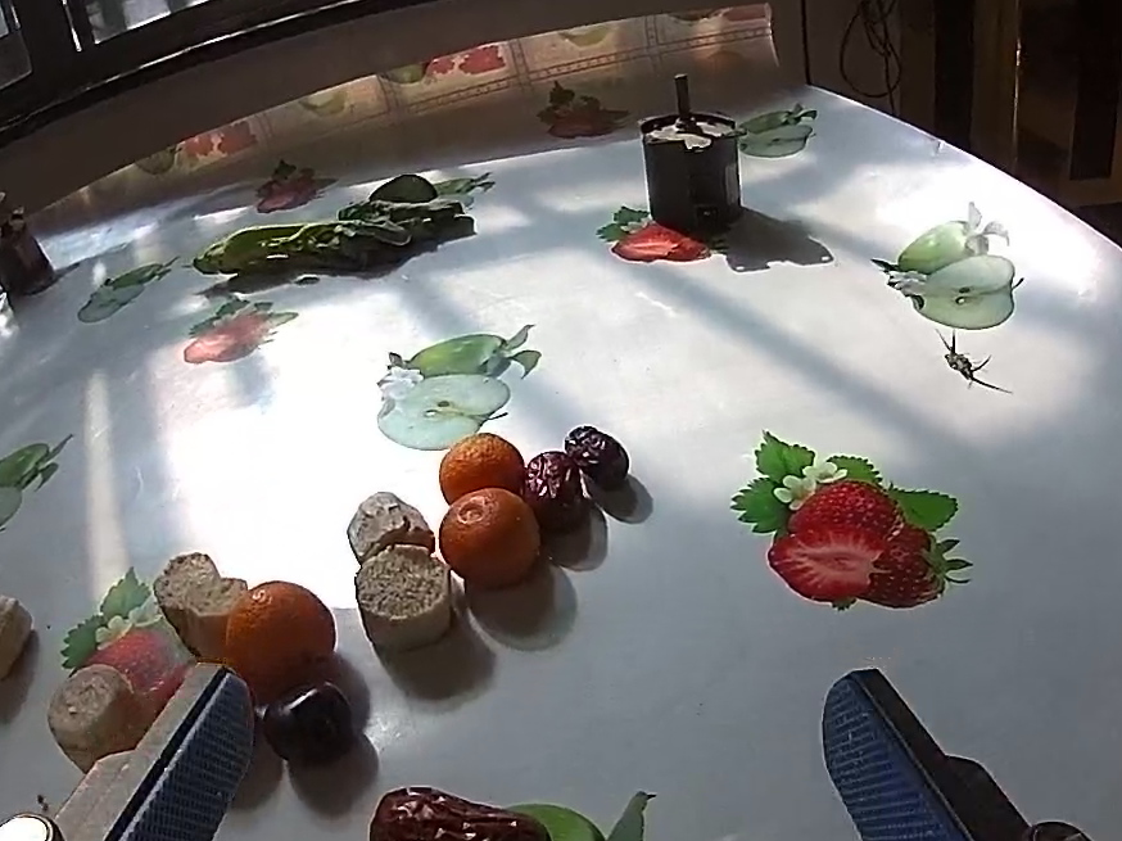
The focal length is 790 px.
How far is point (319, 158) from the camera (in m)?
0.676
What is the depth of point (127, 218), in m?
0.689
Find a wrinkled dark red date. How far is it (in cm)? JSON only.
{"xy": [433, 840], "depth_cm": 17.2}
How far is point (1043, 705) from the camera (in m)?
0.186
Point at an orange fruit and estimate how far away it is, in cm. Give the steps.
Position in the image: (491, 539)
Edge pixels: (455, 502), (526, 573)
Size in pixels = sqrt((526 - 455)^2 + (573 - 502)^2) = 100 px
Actual size ≈ 3.3 cm
Depth = focal length * actual size / size in pixels = 790 * 3.3 / 100 = 26.1 cm
